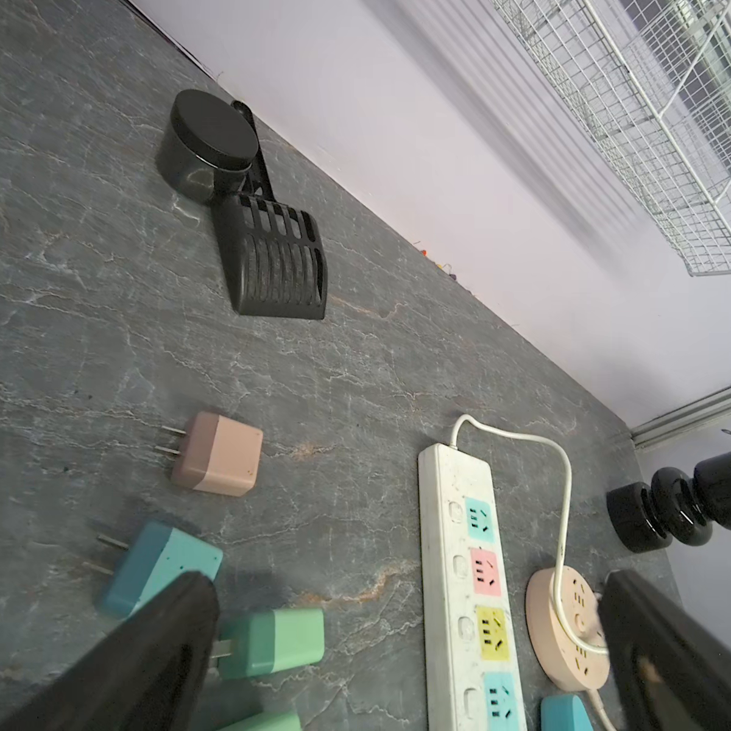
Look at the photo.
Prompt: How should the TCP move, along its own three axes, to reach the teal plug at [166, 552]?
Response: 122 mm left, 92 mm down, 86 mm forward.

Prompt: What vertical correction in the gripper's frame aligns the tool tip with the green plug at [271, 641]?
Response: 127 mm down.

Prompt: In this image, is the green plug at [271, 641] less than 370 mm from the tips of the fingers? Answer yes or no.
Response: Yes.

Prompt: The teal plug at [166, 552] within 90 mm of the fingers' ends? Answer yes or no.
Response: No.

